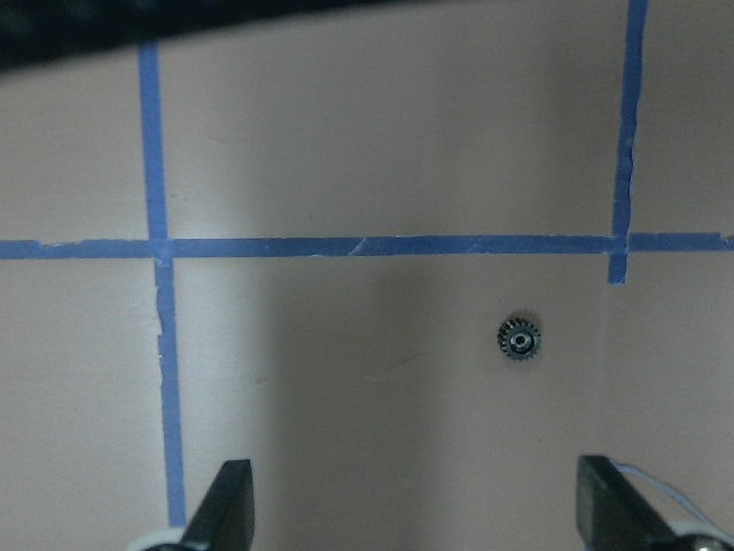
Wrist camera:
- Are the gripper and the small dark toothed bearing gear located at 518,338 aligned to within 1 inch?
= no
